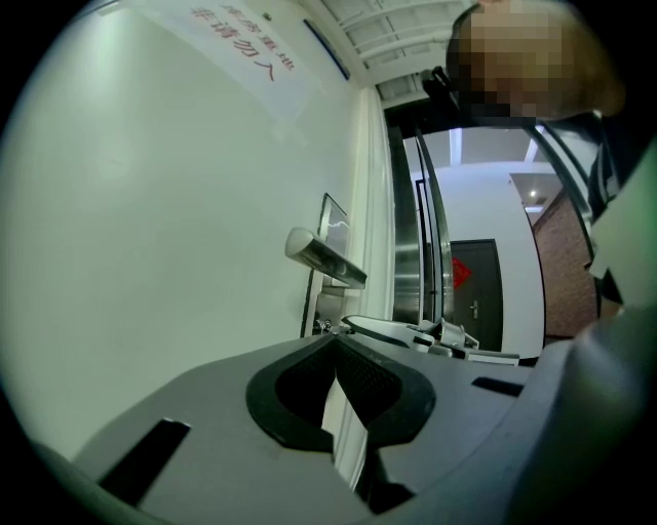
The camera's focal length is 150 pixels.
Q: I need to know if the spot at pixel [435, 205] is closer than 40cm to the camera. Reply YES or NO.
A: NO
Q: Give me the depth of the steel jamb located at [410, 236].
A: The camera's distance to the steel jamb located at [410, 236] comes out to 60.0cm.
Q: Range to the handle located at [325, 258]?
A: The z-distance from the camera to the handle located at [325, 258] is 11.2cm.
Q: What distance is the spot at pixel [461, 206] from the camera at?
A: From where the picture was taken, the spot at pixel [461, 206] is about 256.2cm away.
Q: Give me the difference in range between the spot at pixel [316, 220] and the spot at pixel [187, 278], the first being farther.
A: The depth gap between the spot at pixel [187, 278] and the farther spot at pixel [316, 220] is 12.6cm.
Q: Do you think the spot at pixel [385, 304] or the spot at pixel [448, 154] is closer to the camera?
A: Comparing how far the spot at pixel [385, 304] and the spot at pixel [448, 154] are from the camera, the nearer is the spot at pixel [385, 304].
